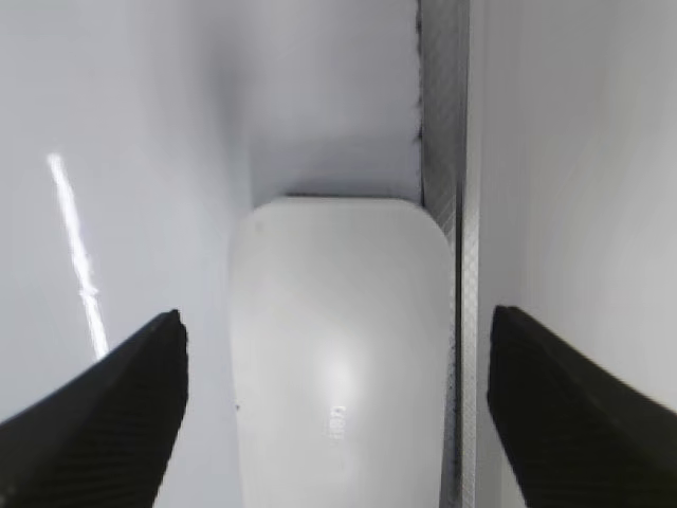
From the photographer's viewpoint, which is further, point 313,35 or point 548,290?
point 548,290

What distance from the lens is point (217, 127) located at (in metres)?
0.167

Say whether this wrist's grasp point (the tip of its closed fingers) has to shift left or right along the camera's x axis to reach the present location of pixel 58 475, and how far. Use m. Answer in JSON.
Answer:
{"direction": "left", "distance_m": 0.035}

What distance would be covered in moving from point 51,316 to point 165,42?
111 millimetres

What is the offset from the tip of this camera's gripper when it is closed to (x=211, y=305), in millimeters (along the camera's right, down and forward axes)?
(-46, 0, 68)

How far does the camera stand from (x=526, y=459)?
10.1cm

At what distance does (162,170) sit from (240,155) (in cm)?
2.8

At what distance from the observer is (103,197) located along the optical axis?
0.180m

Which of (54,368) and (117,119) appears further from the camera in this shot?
(54,368)

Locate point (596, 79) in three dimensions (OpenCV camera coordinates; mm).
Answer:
(75, -46, 154)

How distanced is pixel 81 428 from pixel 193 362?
0.419ft

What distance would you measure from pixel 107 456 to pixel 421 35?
0.430 ft

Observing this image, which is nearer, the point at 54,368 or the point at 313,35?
the point at 313,35

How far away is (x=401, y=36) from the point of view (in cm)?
15.3

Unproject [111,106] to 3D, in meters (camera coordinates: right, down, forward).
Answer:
(-0.074, -0.041, 0.168)

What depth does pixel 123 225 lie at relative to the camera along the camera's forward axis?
0.183m

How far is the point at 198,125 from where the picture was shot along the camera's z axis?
16.7 centimetres

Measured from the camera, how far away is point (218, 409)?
0.203 meters

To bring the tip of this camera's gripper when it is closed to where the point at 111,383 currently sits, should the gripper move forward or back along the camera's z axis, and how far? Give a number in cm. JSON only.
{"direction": "back", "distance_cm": 3.5}

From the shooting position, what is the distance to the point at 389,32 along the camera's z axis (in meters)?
0.152

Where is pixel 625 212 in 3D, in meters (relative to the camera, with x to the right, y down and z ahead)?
(0.091, -0.007, 0.167)

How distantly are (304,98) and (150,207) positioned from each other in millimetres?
66

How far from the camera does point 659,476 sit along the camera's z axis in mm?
62

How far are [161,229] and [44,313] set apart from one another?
0.193ft

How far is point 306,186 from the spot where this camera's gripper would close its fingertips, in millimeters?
66
